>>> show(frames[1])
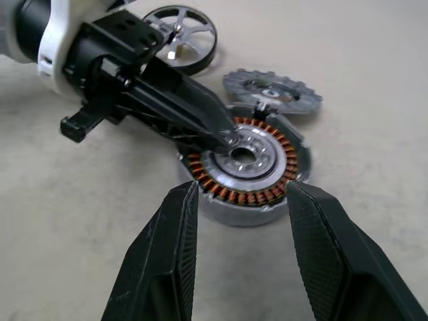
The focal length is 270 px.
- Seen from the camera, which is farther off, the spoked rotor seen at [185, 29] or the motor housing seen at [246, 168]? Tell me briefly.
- Looks like the spoked rotor.
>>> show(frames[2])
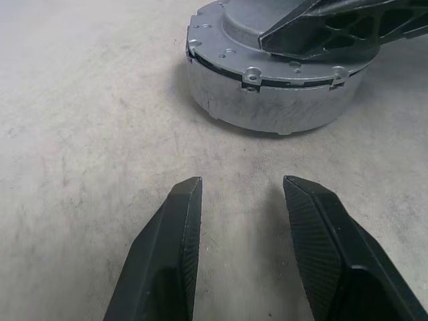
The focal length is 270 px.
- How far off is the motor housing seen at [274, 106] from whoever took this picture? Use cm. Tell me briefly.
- Looks like 10.5 centimetres.
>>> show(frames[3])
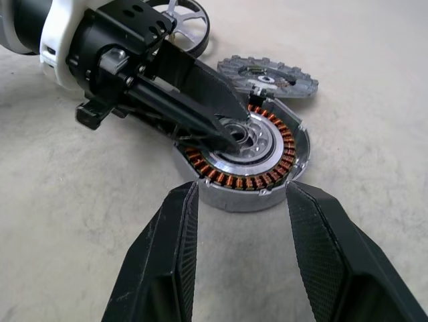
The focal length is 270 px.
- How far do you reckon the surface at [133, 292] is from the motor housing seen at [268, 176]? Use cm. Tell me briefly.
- Just about 12.5 centimetres.
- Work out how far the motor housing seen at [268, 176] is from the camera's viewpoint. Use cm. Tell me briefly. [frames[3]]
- 16.6 centimetres, roughly.
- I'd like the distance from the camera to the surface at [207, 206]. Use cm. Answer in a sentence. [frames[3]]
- It's about 17.1 centimetres away.
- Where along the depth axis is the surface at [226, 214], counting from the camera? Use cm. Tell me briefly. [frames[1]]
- Around 16.6 centimetres.
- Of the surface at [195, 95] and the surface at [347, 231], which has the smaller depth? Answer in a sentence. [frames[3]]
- The surface at [347, 231] is closest.
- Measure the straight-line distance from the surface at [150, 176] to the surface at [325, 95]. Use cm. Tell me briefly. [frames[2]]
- Roughly 7.7 centimetres in a straight line.
